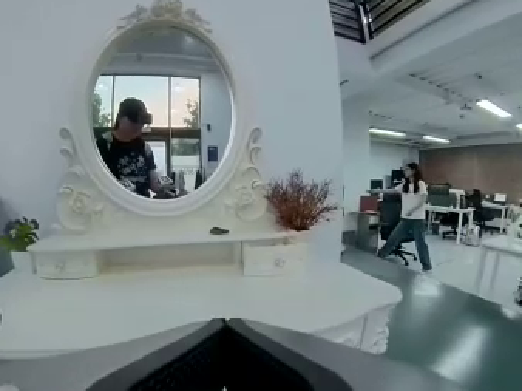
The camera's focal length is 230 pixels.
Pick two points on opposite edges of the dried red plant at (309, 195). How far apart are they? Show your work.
Physical span ~ 19.3 cm
Endpoints: (275, 211), (329, 187)
Span in the image = sqrt((329 - 275)**2 + (211 - 187)**2) = 59 px
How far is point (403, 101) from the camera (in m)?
3.238
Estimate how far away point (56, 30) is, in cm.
53.7
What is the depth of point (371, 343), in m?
0.428
